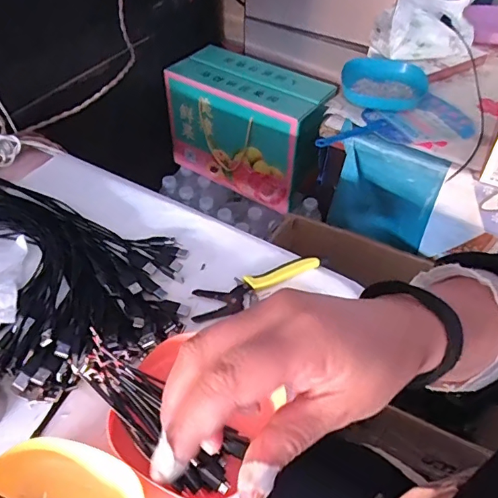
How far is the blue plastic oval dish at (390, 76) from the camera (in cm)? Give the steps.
Endpoints: (340, 77), (428, 90)
Real size ~ 14.8 cm
Apparent size = sqrt((428 - 340)**2 + (90 - 77)**2) = 89 px
Focal length ~ 470 px
Depth = focal length * real size / apparent size = 470 * 14.8 / 89 = 78.2 cm
